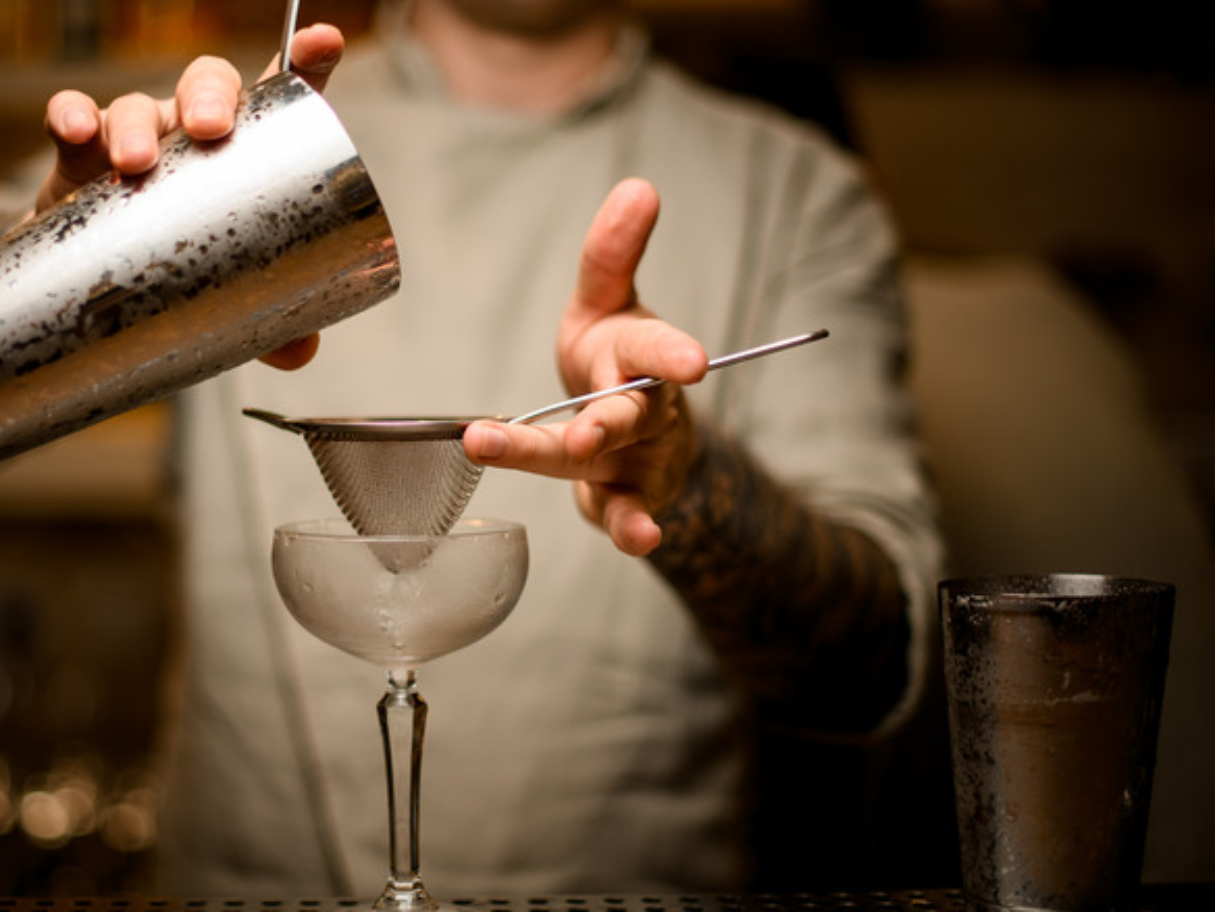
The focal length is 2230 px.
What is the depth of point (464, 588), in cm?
78.8
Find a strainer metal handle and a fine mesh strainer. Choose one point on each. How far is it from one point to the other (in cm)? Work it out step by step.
Strainer metal handle: at (656, 380), depth ≈ 80.6 cm
Fine mesh strainer: at (429, 459), depth ≈ 82.3 cm
Difference in the image plane ≈ 8.7 cm
Depth difference = 82.3 - 80.6 = 1.7 cm
Total distance = √(difference in the image plane² + depth difference²) = √(8.7² + 1.7²) = 8.9 cm
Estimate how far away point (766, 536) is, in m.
0.99
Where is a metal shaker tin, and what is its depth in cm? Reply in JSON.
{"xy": [144, 286], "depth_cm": 76.6}
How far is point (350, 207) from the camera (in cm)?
77.1
